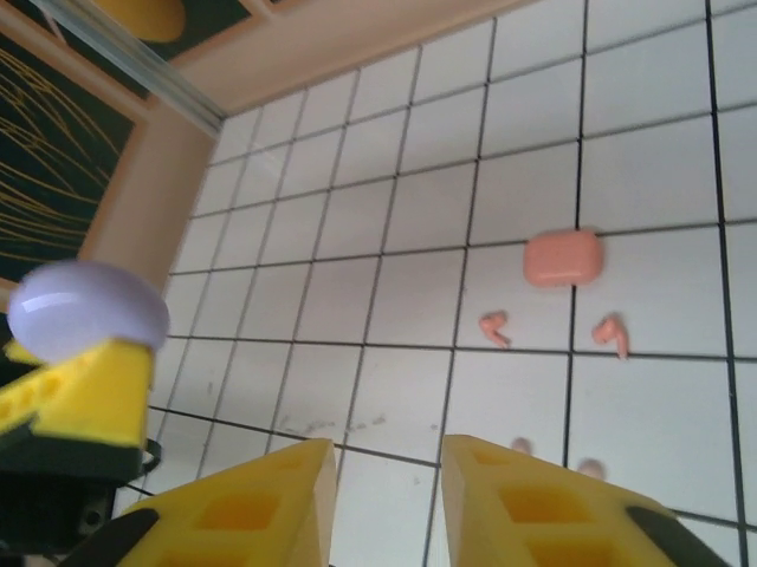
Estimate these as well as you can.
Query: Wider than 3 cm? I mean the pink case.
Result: Yes
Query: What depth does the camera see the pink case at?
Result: 36.9 cm
